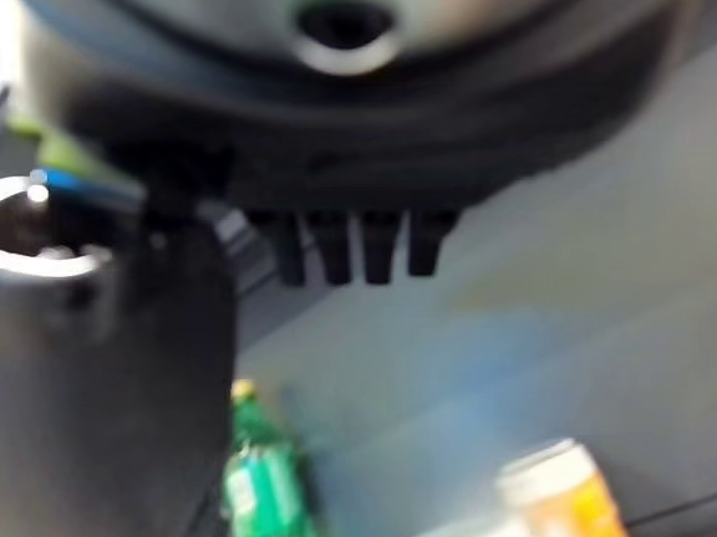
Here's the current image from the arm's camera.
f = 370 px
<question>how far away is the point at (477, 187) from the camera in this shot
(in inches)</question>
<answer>2.8 in</answer>
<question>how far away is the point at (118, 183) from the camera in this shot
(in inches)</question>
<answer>2.8 in</answer>
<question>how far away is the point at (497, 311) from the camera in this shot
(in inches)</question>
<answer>12.6 in</answer>
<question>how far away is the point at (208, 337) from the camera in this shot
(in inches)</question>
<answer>3.2 in</answer>
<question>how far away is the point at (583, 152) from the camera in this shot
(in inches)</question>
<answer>2.4 in</answer>
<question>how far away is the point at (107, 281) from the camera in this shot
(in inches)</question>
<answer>2.5 in</answer>
